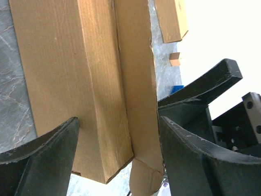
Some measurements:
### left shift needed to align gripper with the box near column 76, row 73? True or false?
true

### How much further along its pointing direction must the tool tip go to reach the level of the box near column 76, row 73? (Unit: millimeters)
24 mm

